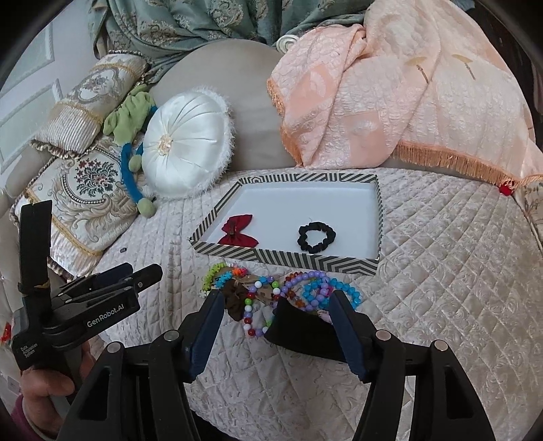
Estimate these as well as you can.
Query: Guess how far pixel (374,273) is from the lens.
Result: 10.2in
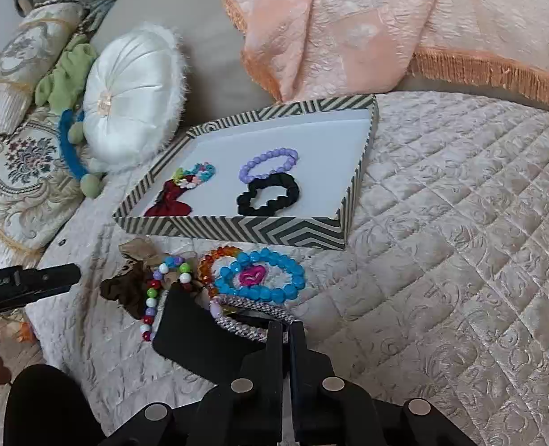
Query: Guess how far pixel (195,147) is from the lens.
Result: 19.2in
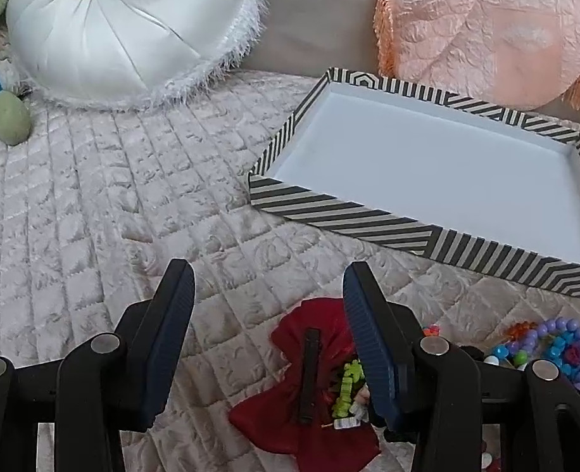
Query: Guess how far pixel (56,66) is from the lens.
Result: 15.4in
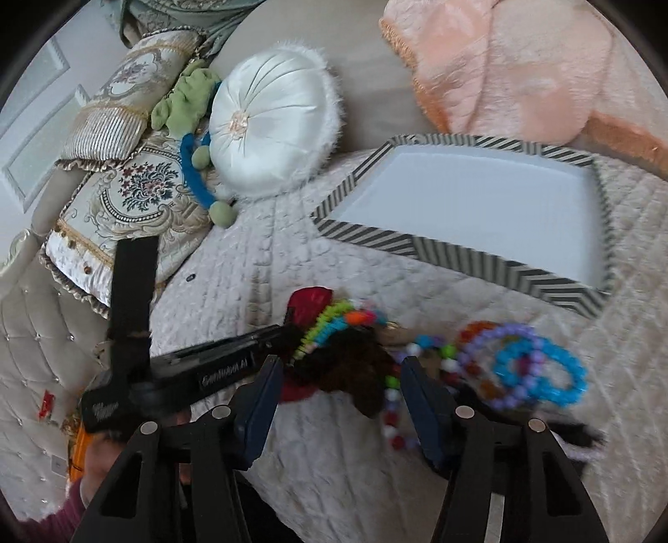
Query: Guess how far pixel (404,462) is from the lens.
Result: 5.6in
